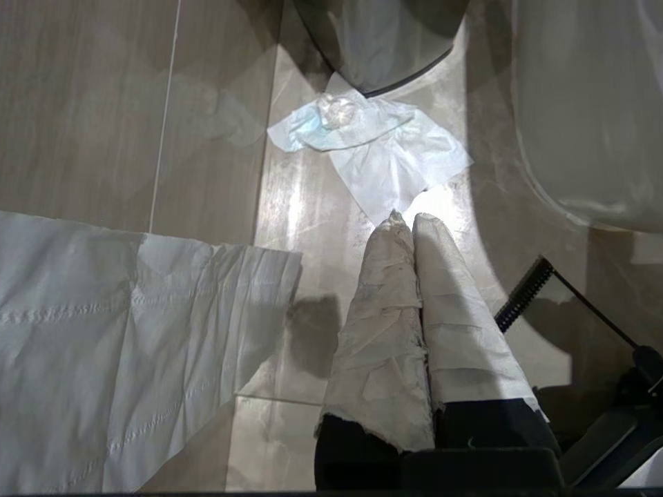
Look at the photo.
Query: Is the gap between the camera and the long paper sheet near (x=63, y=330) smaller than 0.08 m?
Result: No.
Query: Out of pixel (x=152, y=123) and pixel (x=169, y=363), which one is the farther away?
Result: pixel (x=152, y=123)
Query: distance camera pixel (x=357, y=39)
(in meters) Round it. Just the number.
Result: 0.50
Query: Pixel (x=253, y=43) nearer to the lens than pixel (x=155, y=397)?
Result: No.
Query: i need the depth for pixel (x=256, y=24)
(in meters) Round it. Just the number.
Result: 0.56
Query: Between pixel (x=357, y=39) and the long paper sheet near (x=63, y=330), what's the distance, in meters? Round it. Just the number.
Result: 0.46
